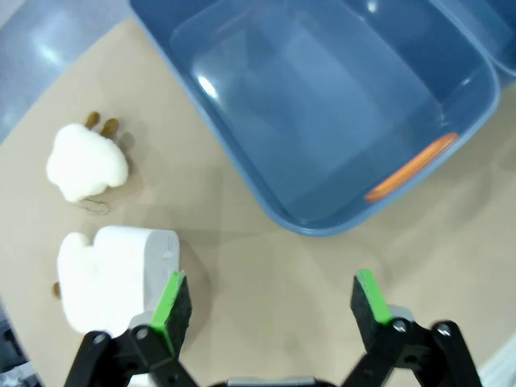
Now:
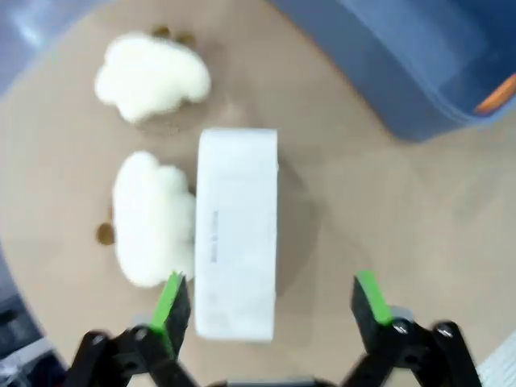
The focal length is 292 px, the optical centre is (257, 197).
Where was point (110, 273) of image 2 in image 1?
[66, 318]
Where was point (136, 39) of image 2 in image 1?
[73, 129]
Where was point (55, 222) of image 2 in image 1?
[28, 272]
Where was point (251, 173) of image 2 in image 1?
[127, 268]
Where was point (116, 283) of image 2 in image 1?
[70, 326]
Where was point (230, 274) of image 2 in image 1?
hidden
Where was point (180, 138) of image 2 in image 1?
[109, 215]
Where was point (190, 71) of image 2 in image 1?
[108, 162]
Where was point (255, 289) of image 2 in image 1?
hidden
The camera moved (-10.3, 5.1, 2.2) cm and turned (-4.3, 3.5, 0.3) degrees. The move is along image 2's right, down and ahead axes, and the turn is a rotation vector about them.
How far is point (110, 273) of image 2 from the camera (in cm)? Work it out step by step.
Same point in image 1: (66, 318)
Lens distortion: too large to triangulate
Depth by eye ~ 24.4 cm
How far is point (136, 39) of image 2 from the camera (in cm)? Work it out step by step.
Same point in image 1: (73, 129)
Lens distortion: too large to triangulate
Depth by eye ~ 21.9 cm
